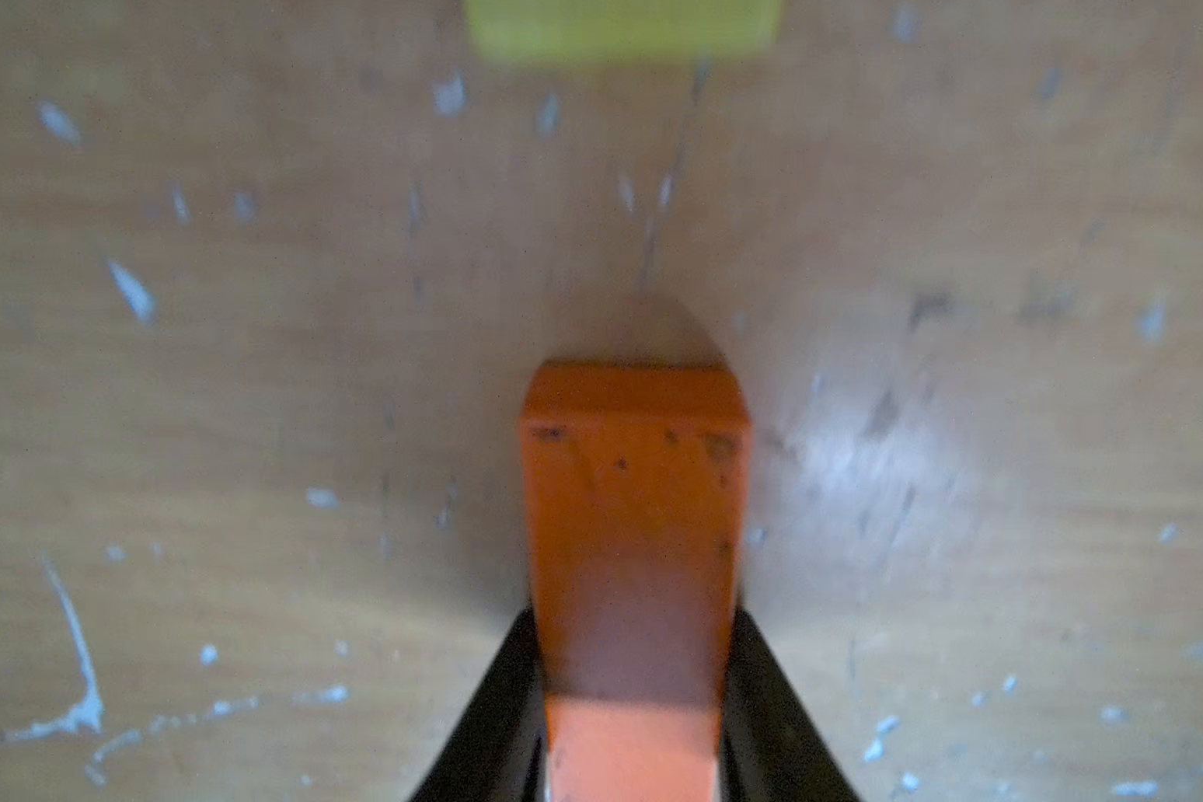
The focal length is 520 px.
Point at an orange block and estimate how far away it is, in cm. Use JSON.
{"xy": [635, 441], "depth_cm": 6.6}
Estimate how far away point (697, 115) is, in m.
0.062
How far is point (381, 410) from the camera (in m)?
0.078
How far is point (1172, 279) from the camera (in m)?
0.068
